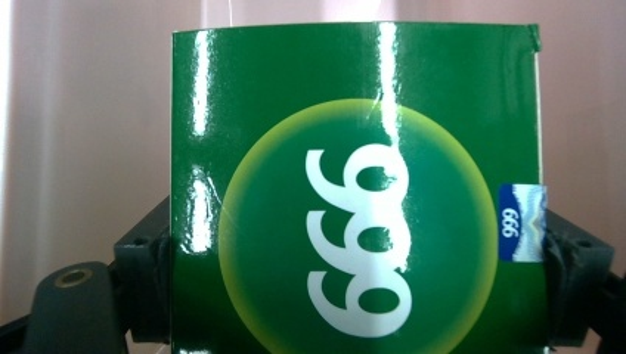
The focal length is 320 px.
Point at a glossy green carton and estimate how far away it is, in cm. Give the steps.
Position in the image: (358, 157)
Edge pixels: (172, 187), (535, 187)
Span in the image = 535 - 172 = 363 px
True span ≈ 7.7 cm
Depth = focal length × true span / span in the image = 320 × 7.7 / 363 = 6.8 cm
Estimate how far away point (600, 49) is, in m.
0.213
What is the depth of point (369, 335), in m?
0.066
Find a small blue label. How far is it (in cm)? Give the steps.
Position in the image: (523, 196)
Edge pixels: (521, 185), (521, 261)
Span in the image = 261 - 185 = 76 px
True span ≈ 1.6 cm
Depth = focal length × true span / span in the image = 320 × 1.6 / 76 = 6.7 cm
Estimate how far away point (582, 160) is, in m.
0.210
